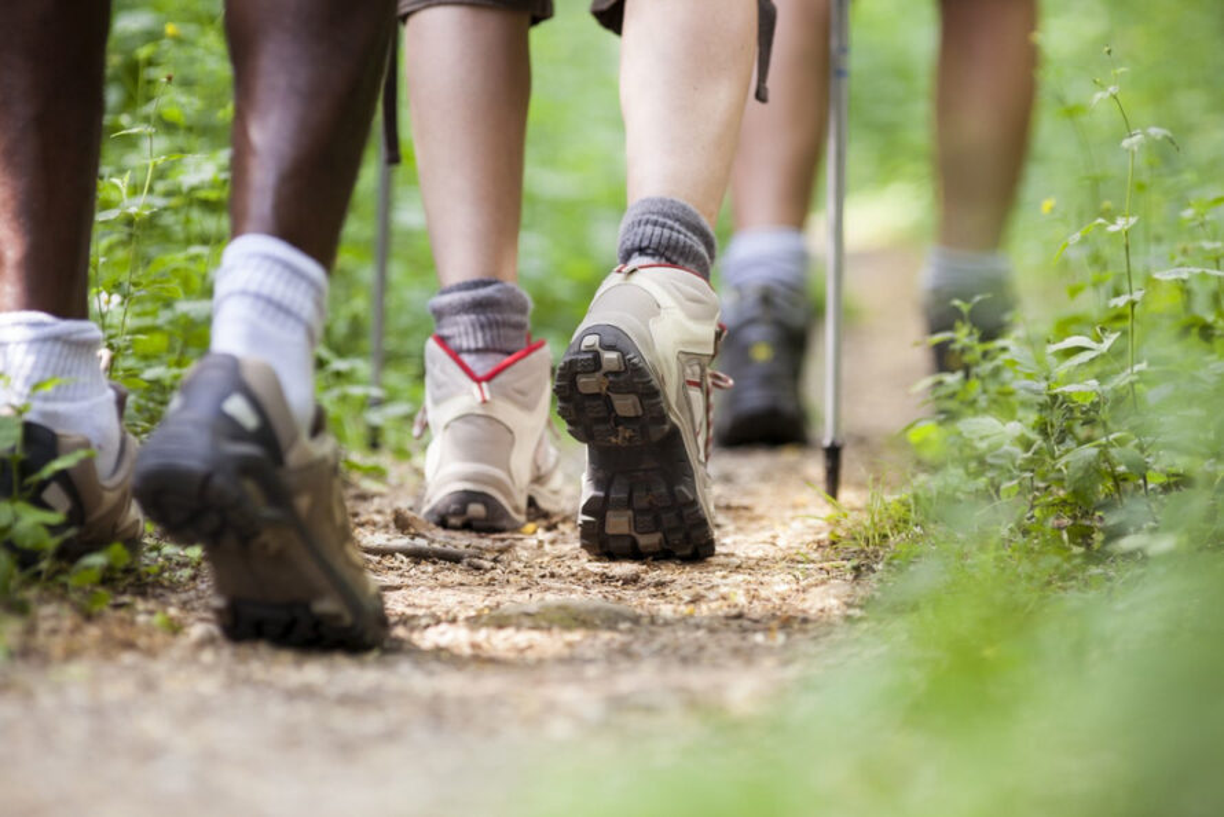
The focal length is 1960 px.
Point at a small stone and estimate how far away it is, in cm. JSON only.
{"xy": [561, 615], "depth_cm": 142.2}
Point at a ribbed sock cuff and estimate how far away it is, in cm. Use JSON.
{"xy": [272, 285], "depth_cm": 127.4}
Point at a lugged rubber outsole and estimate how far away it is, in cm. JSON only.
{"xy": [239, 545], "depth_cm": 124.3}
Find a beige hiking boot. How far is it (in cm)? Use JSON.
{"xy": [260, 510], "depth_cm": 122.8}
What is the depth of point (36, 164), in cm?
142.6
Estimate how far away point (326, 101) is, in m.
1.31
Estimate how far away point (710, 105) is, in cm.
166.0
